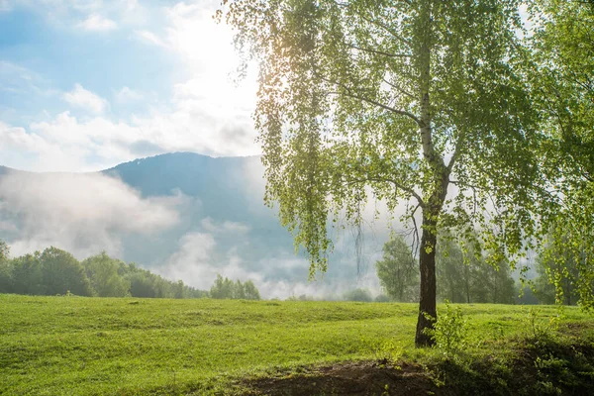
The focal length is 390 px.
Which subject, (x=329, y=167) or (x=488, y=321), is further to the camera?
(x=488, y=321)

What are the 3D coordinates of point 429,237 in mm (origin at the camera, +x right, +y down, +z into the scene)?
(4445, 1315, 13047)

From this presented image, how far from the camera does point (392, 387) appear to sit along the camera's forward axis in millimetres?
8812

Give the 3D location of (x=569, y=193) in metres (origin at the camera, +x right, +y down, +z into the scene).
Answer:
(8.06, -0.13, 11.47)

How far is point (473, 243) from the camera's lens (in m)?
11.2

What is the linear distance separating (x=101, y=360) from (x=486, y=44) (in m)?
17.6

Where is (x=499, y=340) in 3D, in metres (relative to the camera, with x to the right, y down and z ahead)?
(6.74, 4.73, 12.92)

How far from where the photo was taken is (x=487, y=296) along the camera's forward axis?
66.3 meters

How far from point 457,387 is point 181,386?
22.8ft

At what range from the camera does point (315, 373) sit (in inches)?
366

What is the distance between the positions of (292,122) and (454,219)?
18.6ft

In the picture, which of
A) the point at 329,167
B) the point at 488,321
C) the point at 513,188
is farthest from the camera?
the point at 488,321

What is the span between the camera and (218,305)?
2972 centimetres

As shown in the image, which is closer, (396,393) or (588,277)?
(396,393)

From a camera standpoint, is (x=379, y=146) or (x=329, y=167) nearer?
(x=329, y=167)

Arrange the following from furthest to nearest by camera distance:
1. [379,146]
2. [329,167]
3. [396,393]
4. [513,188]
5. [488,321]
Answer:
[488,321]
[379,146]
[329,167]
[513,188]
[396,393]

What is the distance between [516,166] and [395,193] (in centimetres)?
400

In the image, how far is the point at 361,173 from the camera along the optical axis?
40.1 ft

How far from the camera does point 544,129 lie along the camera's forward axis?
45.5ft

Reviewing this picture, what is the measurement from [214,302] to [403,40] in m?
25.4

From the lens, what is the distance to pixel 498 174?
34.1ft

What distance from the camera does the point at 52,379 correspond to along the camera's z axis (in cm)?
1322

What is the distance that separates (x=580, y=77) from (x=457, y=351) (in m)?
12.3
